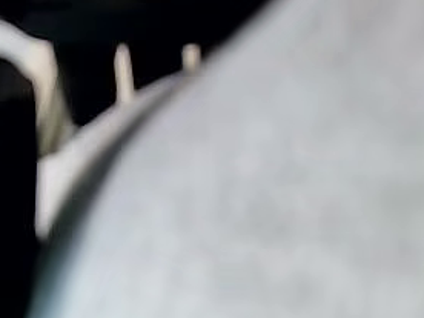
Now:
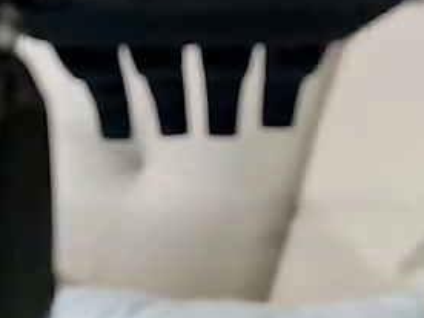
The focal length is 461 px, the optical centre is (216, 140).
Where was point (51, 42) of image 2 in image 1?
on the gripper
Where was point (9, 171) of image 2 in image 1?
on the gripper
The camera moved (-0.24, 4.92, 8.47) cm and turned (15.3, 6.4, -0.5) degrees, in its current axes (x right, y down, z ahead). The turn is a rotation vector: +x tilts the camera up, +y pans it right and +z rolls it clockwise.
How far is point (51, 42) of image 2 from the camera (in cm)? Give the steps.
Same point in image 1: it moves with the camera, so can't triangulate
Depth ≈ 7.8 cm
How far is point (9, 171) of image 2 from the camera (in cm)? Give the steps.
Same point in image 1: it moves with the camera, so can't triangulate
Depth ≈ 6.6 cm
